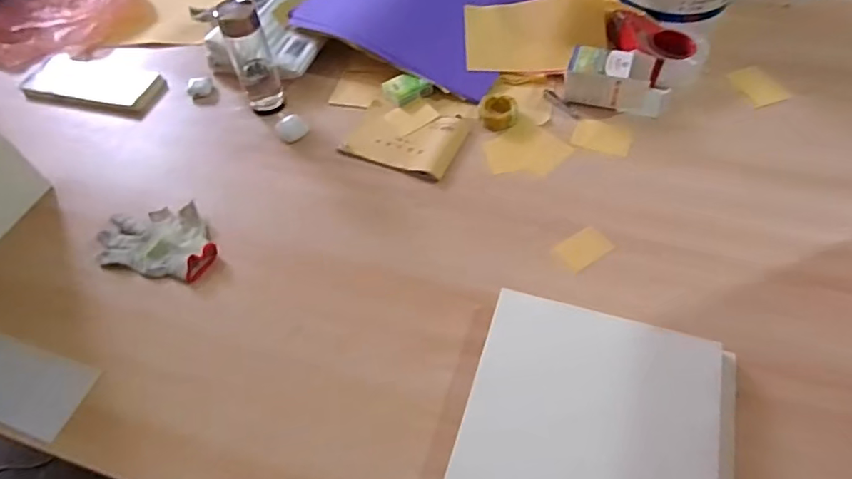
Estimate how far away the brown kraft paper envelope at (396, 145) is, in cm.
91.5
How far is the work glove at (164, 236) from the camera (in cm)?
80.5
